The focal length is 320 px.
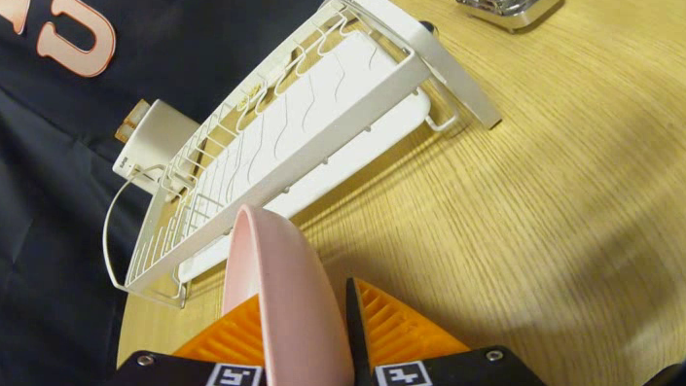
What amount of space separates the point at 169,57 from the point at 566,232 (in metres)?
0.873

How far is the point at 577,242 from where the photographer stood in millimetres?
108

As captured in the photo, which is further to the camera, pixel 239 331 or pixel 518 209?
pixel 518 209

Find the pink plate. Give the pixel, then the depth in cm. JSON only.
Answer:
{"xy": [289, 316], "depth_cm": 9.1}

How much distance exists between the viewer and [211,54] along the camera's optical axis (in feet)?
2.217

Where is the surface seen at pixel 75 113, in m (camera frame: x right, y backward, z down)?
(-0.839, -0.709, -0.257)

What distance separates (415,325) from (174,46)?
2.747 ft

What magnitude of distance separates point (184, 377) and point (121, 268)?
1.005m

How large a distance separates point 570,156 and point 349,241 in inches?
5.70

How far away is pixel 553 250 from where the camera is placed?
0.115 meters

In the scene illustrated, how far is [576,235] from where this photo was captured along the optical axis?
11.0 cm

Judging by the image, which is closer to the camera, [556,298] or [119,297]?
[556,298]

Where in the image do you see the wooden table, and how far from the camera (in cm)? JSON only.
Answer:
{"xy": [561, 179], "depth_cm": 12.9}

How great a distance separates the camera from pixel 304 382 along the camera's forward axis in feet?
0.236

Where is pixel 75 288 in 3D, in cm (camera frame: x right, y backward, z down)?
(-77.7, -65.9, 36.9)

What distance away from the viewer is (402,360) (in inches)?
3.38

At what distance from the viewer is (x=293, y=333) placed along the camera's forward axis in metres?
0.086

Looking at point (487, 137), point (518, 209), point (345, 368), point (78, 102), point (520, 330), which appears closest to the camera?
point (345, 368)

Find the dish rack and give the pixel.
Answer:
[289,141]

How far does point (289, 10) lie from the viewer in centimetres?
60.9
